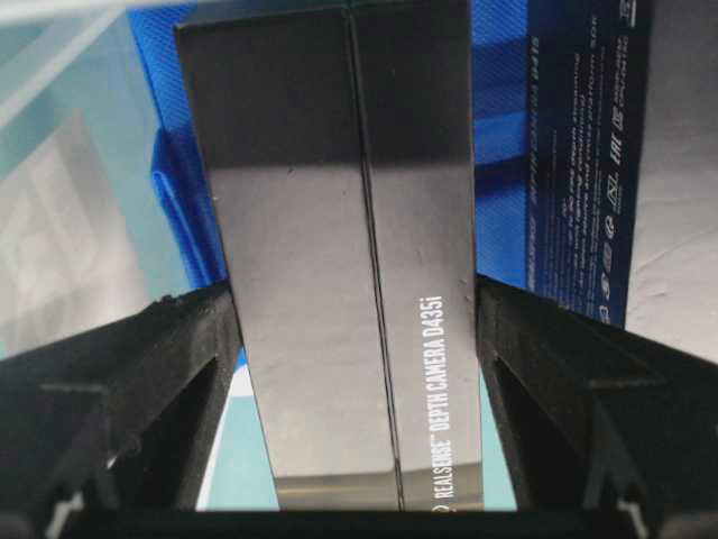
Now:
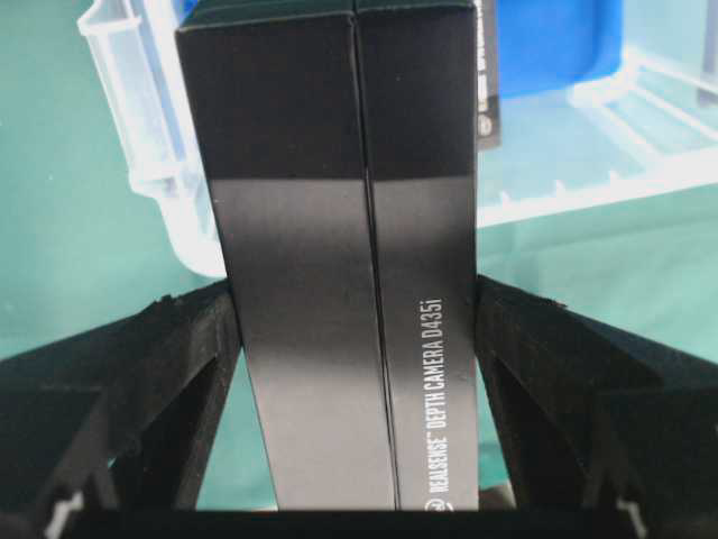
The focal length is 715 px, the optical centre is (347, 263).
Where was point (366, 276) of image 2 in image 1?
moved
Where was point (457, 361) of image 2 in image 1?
moved
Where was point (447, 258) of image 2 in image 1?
moved
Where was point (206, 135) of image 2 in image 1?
moved
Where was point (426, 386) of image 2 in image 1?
moved
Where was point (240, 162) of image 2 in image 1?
moved
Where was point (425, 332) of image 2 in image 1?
moved
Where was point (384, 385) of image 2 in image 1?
moved
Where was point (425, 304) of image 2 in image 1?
moved
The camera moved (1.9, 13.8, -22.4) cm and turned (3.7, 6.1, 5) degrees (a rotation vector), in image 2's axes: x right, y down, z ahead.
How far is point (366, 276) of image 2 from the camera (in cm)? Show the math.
Same point in image 1: it moved, so can't triangulate
Depth ~ 14.6 cm
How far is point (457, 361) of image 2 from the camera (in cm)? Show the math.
Same point in image 1: it moved, so can't triangulate
Depth ~ 15.7 cm
